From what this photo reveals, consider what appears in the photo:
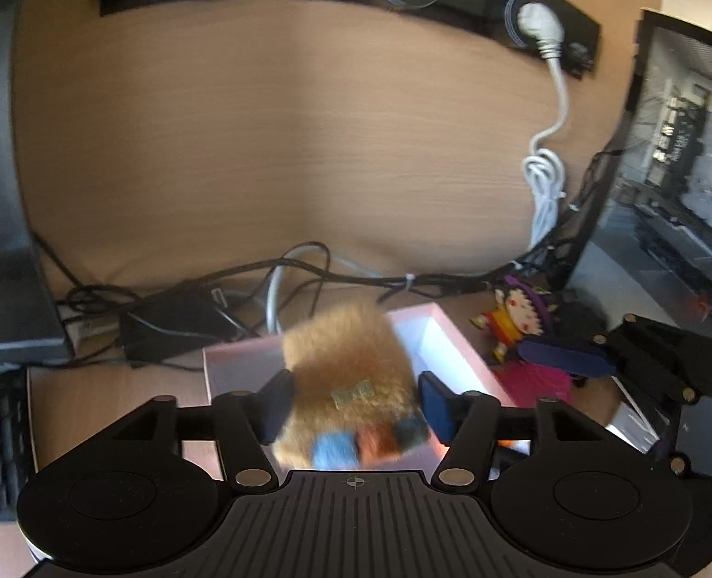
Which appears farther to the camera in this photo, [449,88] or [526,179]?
[526,179]

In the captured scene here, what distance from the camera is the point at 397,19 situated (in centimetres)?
22.9

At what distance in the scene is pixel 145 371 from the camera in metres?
0.266

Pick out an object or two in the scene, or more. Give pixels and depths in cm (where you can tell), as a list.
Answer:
- cables (306, 266)
- wooden wall (283, 142): 27.8 cm
- white plug (541, 21)
- pink box (437, 332): 29.0 cm

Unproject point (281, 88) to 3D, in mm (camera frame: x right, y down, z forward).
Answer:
(-60, -163, 247)

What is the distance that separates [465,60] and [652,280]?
31.4 cm

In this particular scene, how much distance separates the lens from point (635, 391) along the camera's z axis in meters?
0.128

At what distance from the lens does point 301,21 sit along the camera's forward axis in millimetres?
213

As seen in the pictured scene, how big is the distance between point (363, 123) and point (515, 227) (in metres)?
0.243

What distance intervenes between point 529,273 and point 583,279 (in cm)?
7.5

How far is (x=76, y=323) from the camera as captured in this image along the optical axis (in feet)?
0.854

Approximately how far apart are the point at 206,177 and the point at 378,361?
0.762 ft

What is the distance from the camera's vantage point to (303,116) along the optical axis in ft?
0.880

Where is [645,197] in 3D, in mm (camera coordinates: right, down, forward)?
(337, -111, 294)

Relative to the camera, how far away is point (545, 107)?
0.316m

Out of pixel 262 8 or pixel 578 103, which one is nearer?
pixel 262 8

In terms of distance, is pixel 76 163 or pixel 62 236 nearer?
pixel 76 163

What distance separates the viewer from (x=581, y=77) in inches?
11.45
